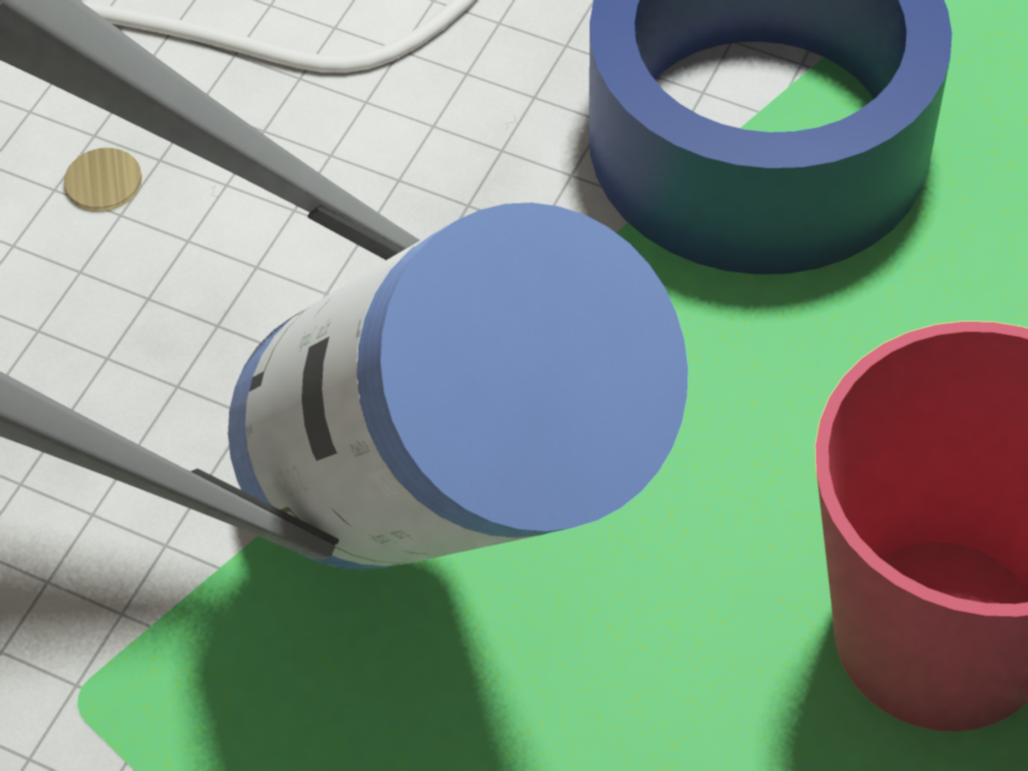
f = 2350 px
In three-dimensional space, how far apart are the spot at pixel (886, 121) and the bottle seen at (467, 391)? ~222 mm
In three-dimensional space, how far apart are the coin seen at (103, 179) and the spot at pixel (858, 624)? ~270 mm
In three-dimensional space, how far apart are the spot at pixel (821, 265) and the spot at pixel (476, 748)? ~177 mm
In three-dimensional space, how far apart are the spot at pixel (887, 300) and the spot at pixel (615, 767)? ~163 mm
